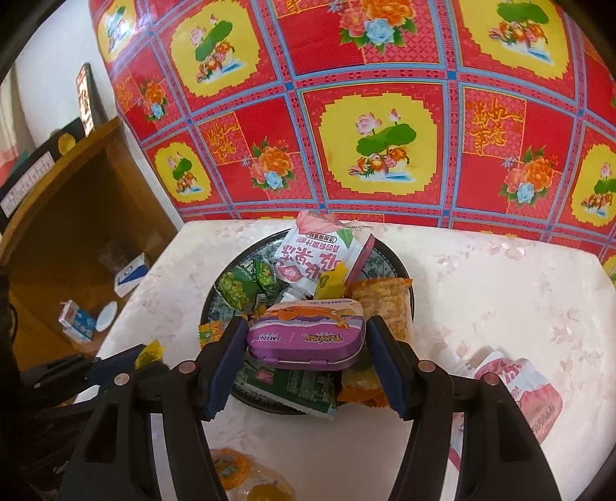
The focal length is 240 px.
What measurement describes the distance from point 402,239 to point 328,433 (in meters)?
0.184

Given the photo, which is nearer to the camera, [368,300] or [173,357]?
[368,300]

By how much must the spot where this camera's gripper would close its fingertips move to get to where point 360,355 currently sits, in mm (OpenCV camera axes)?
(28, 16, -11)

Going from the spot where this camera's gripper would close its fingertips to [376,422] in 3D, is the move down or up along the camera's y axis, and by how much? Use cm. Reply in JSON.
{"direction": "down", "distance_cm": 6.9}

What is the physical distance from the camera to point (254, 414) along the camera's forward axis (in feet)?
0.465

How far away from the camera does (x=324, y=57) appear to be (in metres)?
0.149

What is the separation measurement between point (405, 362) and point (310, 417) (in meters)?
0.095

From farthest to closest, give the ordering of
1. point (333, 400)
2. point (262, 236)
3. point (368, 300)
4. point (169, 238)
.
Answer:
point (169, 238)
point (262, 236)
point (368, 300)
point (333, 400)

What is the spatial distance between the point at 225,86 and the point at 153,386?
26.6cm

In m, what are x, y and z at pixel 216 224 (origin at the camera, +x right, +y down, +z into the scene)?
(-0.133, -0.049, 0.327)

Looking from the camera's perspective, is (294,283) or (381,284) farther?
(294,283)

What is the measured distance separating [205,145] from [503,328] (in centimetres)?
37.3

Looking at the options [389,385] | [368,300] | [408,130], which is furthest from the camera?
[408,130]

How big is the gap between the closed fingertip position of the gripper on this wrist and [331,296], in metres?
0.030

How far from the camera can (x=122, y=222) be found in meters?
0.428

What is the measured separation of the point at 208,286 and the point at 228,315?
59 millimetres

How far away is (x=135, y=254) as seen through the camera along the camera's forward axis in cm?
54.5

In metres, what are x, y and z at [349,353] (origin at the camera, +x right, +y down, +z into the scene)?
(0.019, 0.043, 0.100)

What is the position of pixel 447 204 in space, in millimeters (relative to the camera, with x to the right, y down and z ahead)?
(149, -57, 217)

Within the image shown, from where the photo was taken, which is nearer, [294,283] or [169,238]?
[294,283]

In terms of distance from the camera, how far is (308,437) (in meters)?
0.123

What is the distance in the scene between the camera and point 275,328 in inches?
4.32

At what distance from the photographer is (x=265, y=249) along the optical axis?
0.240 m

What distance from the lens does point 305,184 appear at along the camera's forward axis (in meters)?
0.267

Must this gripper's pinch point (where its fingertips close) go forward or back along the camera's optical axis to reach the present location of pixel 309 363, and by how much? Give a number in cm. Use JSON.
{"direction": "back", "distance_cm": 2.8}

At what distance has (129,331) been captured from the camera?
0.225 metres

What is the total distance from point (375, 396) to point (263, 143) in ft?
0.840
